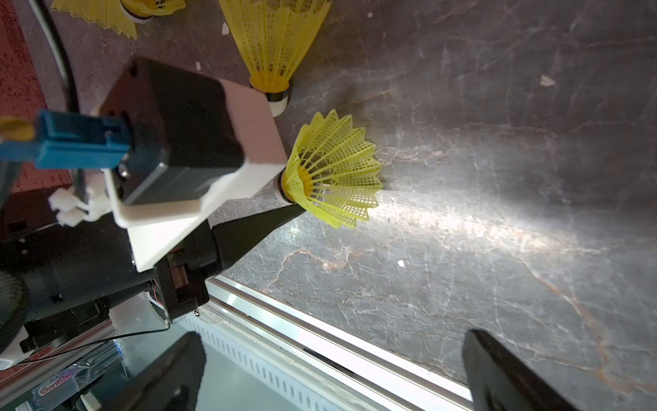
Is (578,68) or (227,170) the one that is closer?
(227,170)

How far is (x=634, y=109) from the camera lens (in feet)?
0.360

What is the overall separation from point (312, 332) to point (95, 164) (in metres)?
0.243

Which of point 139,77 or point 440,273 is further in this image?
point 440,273

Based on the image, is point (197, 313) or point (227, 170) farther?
point (197, 313)

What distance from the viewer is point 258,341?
327 millimetres

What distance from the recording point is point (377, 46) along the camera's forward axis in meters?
0.156

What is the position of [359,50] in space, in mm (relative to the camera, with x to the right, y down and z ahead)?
(19, -88, 163)

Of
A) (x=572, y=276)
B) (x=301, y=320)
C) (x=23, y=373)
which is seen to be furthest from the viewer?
(x=23, y=373)

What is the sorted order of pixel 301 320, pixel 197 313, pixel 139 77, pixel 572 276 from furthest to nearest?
pixel 197 313, pixel 301 320, pixel 572 276, pixel 139 77

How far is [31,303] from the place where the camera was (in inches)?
4.83

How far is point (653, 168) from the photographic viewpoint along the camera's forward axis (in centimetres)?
11.2

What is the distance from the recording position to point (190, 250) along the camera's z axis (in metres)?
0.140

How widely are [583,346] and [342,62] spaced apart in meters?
0.203

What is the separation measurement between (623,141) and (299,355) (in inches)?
11.68

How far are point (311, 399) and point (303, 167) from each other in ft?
0.841

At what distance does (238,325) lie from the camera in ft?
1.133

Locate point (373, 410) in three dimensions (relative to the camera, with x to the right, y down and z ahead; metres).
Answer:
(0.040, 0.169, 0.250)

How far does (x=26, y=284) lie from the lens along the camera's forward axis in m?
0.119

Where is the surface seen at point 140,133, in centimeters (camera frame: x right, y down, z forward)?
(-4.7, -1.7, 6.8)

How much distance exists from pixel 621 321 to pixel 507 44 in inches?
5.48

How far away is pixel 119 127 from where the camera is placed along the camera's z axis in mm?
69

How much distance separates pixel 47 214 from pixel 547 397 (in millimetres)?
194
